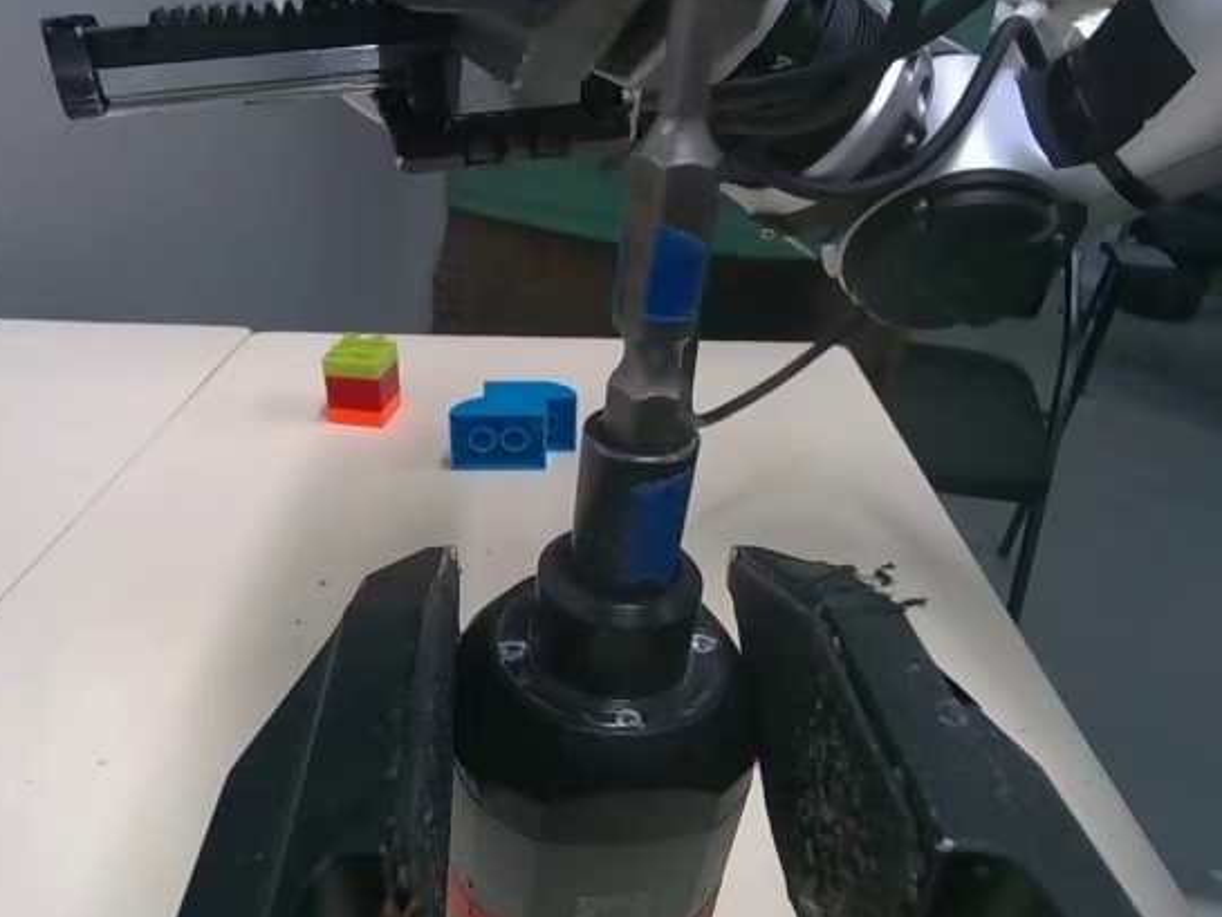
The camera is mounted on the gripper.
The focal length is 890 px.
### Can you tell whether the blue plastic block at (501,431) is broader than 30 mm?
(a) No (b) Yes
(b)

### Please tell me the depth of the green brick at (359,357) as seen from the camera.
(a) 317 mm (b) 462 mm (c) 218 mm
(b)

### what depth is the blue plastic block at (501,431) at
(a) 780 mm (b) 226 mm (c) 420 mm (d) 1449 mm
(c)

